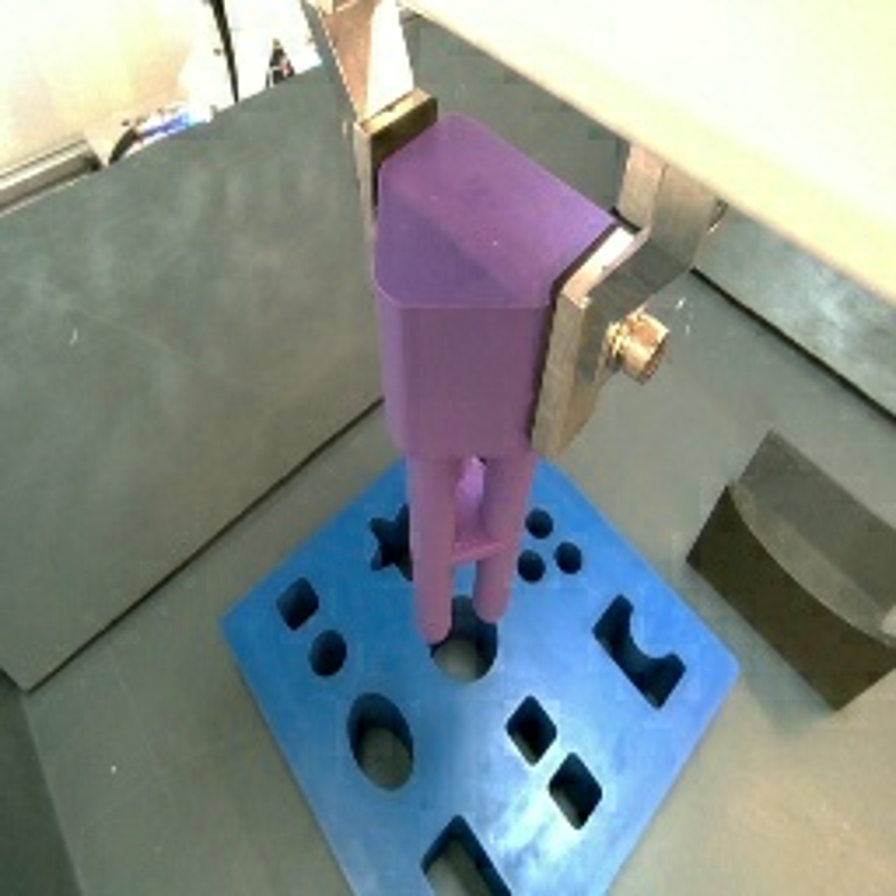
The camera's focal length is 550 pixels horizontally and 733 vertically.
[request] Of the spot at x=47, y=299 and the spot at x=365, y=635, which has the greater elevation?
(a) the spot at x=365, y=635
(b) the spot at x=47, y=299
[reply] (b)
